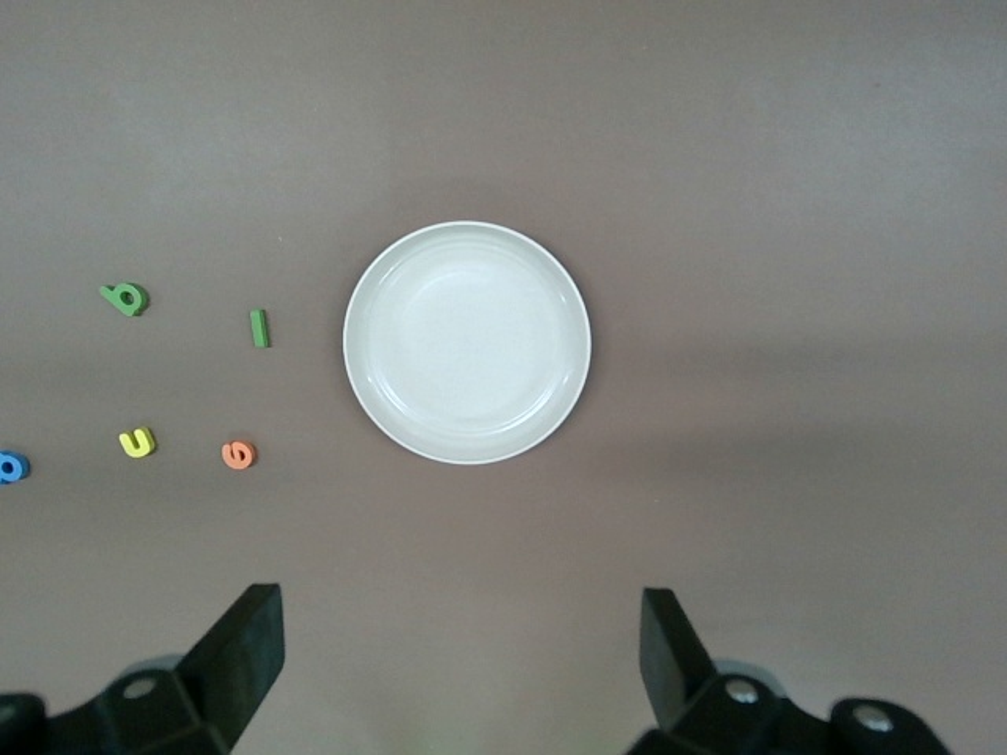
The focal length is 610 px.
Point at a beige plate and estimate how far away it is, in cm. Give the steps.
Pixel: (468, 342)
Edge pixels: (343, 343), (590, 343)
Size in pixels = 590 - 343 = 247 px
Actual size ~ 19.8 cm
Depth = focal length * actual size / size in pixels = 610 * 19.8 / 247 = 48.9 cm
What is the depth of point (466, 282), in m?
0.497
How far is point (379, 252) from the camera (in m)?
0.497
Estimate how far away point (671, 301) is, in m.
0.505
